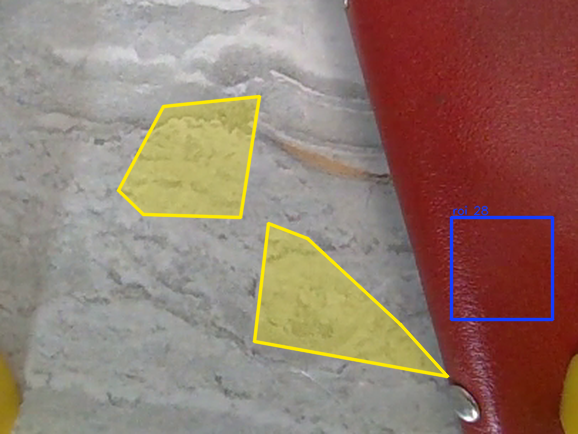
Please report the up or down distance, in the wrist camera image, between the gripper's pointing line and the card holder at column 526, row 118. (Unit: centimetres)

4.4 centimeters up.

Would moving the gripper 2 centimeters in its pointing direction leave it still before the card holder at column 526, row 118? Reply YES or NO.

NO.

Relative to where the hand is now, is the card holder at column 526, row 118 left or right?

Right.

